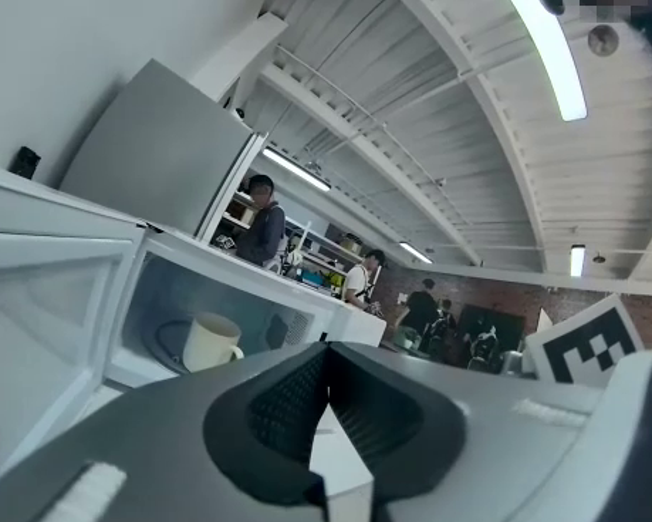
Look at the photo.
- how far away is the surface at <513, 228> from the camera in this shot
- Roughly 8.5 ft
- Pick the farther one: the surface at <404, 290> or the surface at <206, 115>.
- The surface at <404, 290>
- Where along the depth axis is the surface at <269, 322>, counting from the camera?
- Roughly 1.7 ft
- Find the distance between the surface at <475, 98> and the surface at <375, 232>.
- Roughly 9.4 ft
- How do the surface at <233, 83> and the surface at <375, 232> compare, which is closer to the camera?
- The surface at <233, 83>
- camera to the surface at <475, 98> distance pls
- Roughly 4.1 ft
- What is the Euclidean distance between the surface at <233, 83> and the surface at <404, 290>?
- Roughly 13.3 ft
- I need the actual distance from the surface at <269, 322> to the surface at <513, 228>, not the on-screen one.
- Roughly 12.1 ft
